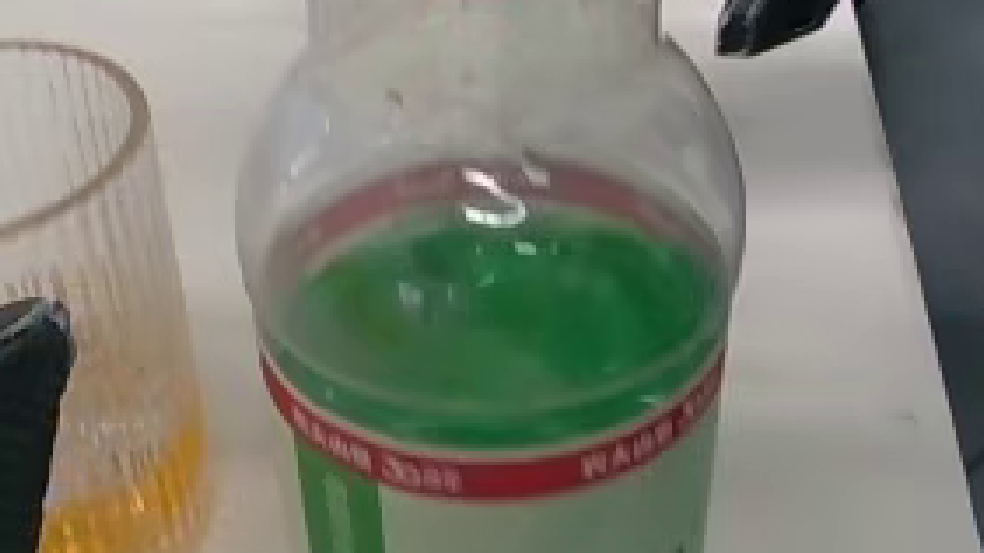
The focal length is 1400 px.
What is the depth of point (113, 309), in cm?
24.1
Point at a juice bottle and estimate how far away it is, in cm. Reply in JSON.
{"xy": [492, 183], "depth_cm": 15.7}
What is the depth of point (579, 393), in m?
0.16
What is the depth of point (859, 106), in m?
0.40
